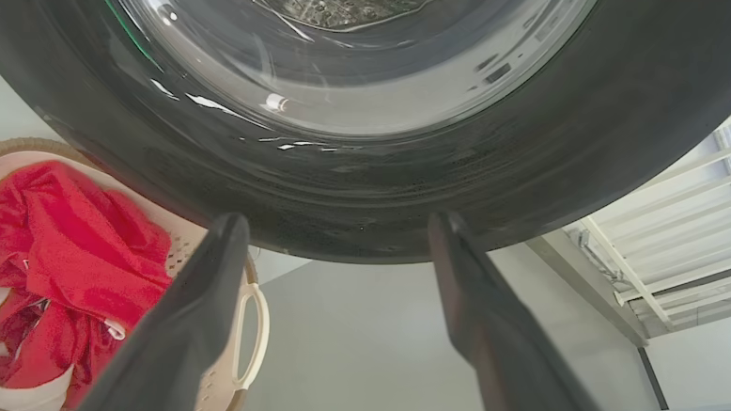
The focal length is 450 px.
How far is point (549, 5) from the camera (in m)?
0.292
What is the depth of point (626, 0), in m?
0.263
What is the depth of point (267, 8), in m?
0.344
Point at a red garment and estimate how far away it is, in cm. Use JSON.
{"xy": [71, 247], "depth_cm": 37.1}
